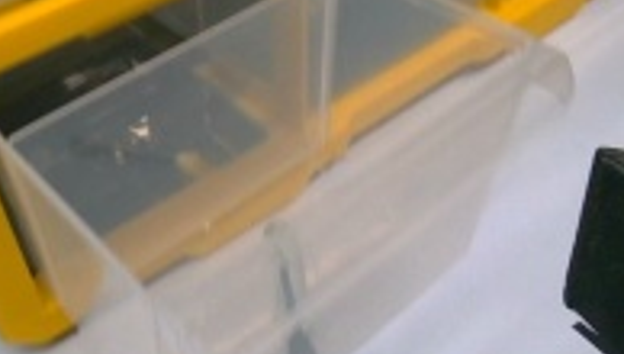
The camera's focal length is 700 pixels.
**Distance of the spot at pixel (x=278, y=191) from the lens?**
26.5 cm

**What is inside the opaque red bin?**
The bin is clear, not opaque red.

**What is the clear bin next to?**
The clear bin is next to a yellow frame.

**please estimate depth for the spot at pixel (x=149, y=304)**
12.6 cm

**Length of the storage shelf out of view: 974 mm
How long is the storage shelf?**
974 mm

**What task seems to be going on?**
The gripper seems to be working at a clear plastic bin, perhaps to put in or take out small items.

